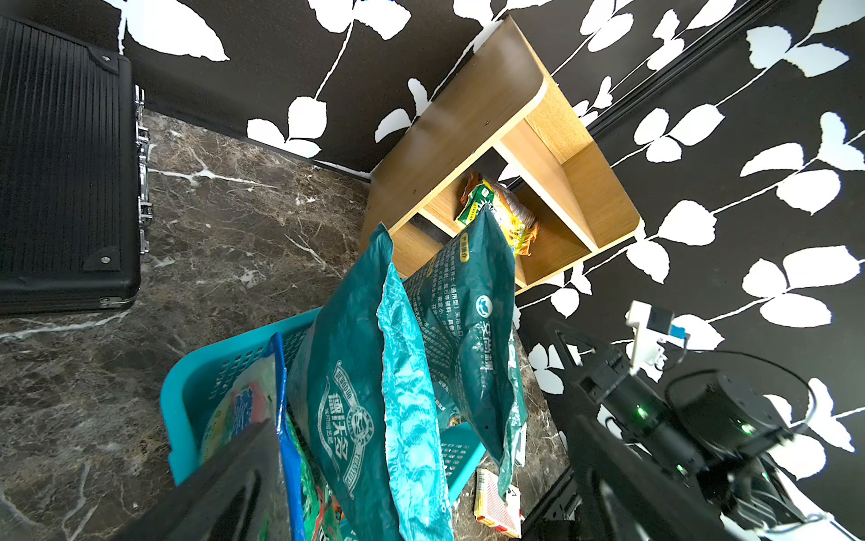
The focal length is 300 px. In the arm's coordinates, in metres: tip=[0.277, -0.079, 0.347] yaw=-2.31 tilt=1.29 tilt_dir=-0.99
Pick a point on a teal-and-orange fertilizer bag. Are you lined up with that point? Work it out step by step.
Teal-and-orange fertilizer bag: at (374, 335)
Going straight down, the gripper lands at: (190, 511)
Offset right in the image: about 0.005 m
Offset up in the image: about 0.054 m
Image right, in the arm's axes = (cos(yaw), sin(yaw)) = (cos(-2.31), sin(-2.31)) = (-0.674, -0.739)
Image up, in the arm's axes = (-sin(yaw), cos(yaw)) = (0.739, -0.674)
Move = offset right * image right + offset up * image up = 0.005 * (-0.674, -0.739) + 0.054 * (0.739, -0.674) = (0.037, -0.040) m
Target = tip + move = (0.277, -0.079) + (0.037, -0.040) = (0.314, -0.119) m
Length of the move = sqrt(0.037^2 + (-0.040)^2) = 0.054 m
Lined up (within 0.02 m)? 0.054 >= 0.02, so no
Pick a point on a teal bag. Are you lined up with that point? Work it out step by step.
Teal bag: at (461, 288)
Going straight down, the gripper lands at: (190, 511)
Offset right in the image: about 0.056 m
Offset up in the image: about 0.097 m
Image right, in the arm's axes = (cos(yaw), sin(yaw)) = (cos(-2.31), sin(-2.31)) = (-0.674, -0.739)
Image up, in the arm's axes = (-sin(yaw), cos(yaw)) = (0.739, -0.674)
Move = offset right * image right + offset up * image up = 0.056 * (-0.674, -0.739) + 0.097 * (0.739, -0.674) = (0.034, -0.107) m
Target = tip + move = (0.277, -0.079) + (0.034, -0.107) = (0.311, -0.186) m
Length of the move = sqrt(0.034^2 + (-0.107)^2) = 0.112 m
Lined up (within 0.02 m)? 0.112 >= 0.02, so no
